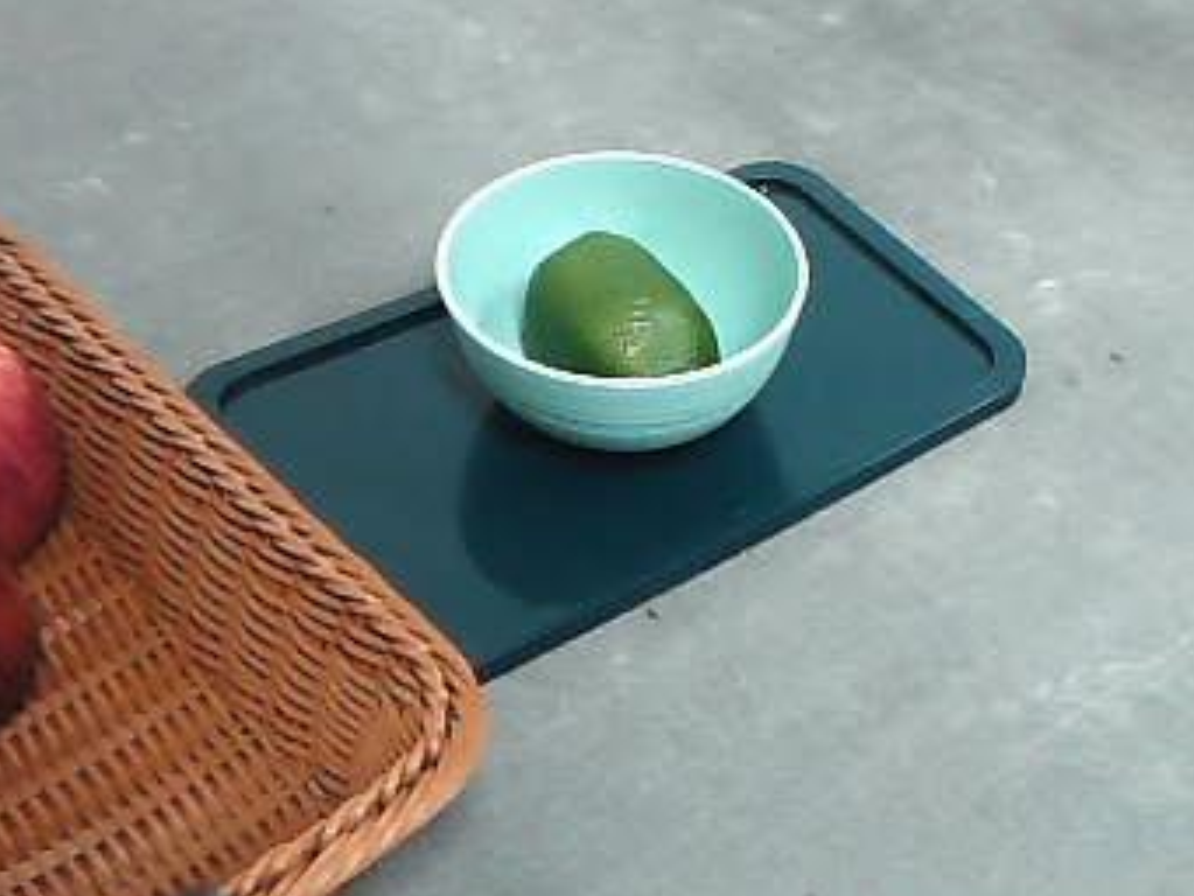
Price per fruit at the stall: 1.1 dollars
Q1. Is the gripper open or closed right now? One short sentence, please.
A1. I can't tell, because no gripper fingers are visible in the photo.

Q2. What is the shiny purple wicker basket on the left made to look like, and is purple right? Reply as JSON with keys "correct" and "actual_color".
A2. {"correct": false, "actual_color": "orange-brown"}

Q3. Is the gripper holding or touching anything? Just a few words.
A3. Nothing that can be seen

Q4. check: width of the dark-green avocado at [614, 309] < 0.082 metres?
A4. Yes.

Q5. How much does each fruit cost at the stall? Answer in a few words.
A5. 1.1 dollars

